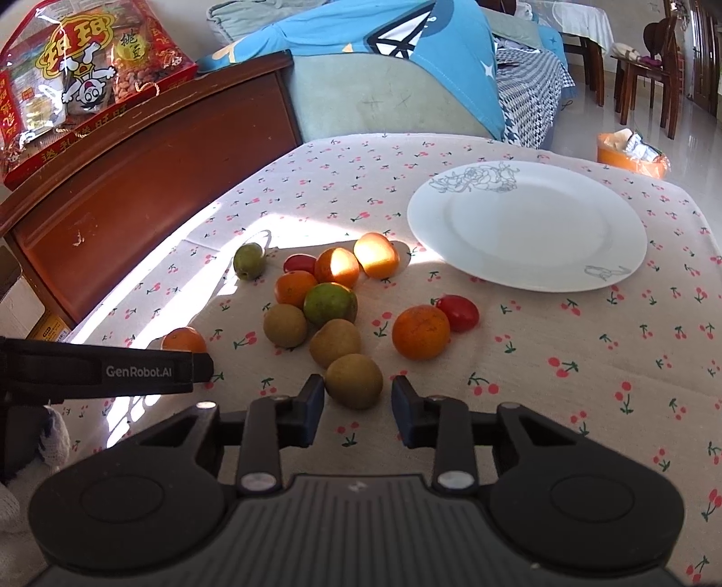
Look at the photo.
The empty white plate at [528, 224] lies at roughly 24.4 cm from the camera.
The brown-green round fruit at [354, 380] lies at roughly 16.2 cm from the camera.
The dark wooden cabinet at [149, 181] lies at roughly 33.4 cm from the camera.
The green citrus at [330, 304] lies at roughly 19.9 cm from the camera.
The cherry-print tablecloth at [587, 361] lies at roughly 15.4 cm from the camera.
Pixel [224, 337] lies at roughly 23.1 cm from the camera.
